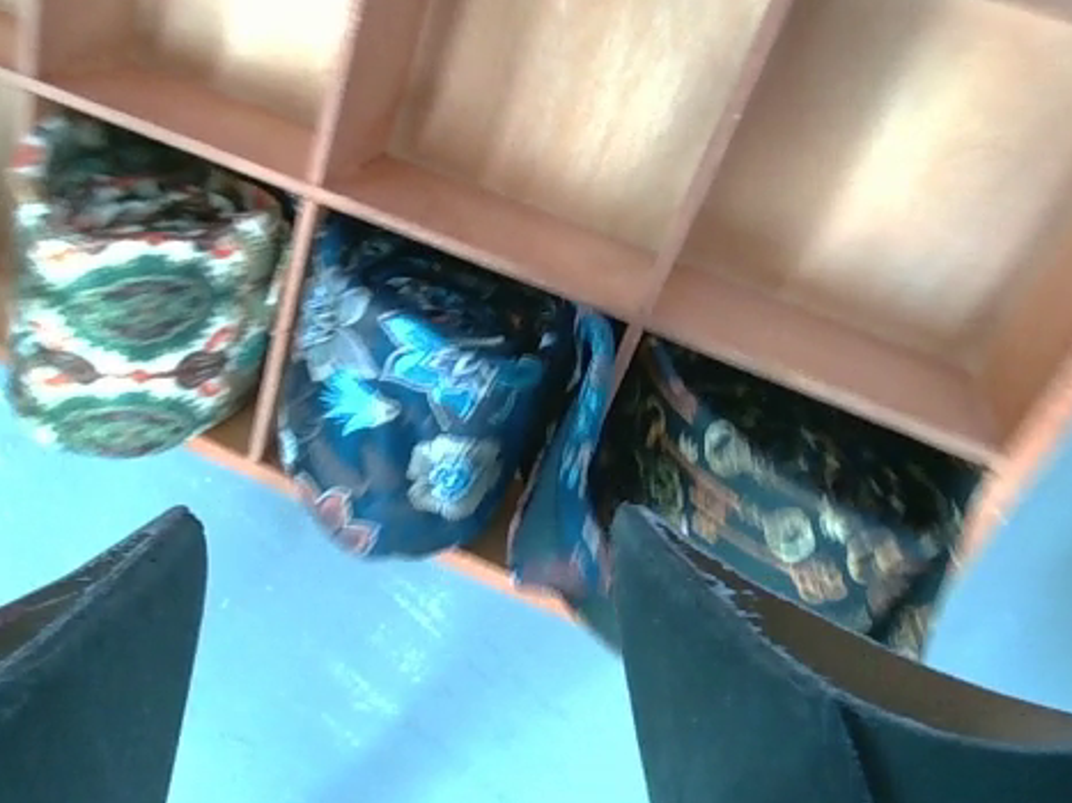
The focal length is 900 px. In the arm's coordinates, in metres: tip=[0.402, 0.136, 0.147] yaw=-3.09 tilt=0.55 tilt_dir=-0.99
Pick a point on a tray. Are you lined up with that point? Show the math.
Tray: at (478, 212)
Where the gripper would land: (488, 399)
Gap right in the picture: about -0.013 m
Gap up in the picture: about 0.032 m
Picture right, in the arm's axes = (cos(yaw), sin(yaw)) = (cos(-3.09), sin(-3.09)) = (-0.999, -0.052)
Picture up, in the arm's axes = (-sin(yaw), cos(yaw)) = (0.052, -0.999)
Move = gap right * picture right + gap up * picture up = -0.013 * (-0.999, -0.052) + 0.032 * (0.052, -0.999) = (0.015, -0.031) m
New position = tip + move = (0.402, 0.136) + (0.015, -0.031) = (0.417, 0.105) m
Length of the move = sqrt(0.015^2 + (-0.031)^2) = 0.034 m
Lined up (within 0.02 m)? 0.034 >= 0.02, so no
